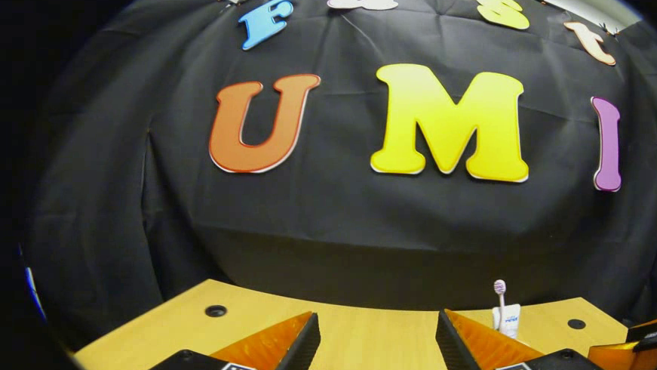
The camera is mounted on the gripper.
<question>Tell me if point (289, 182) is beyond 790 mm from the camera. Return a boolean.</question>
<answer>False</answer>
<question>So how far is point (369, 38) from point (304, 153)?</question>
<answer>About 404 mm</answer>
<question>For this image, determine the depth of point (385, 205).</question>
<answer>About 497 mm</answer>
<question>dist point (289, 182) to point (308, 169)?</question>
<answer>About 55 mm</answer>
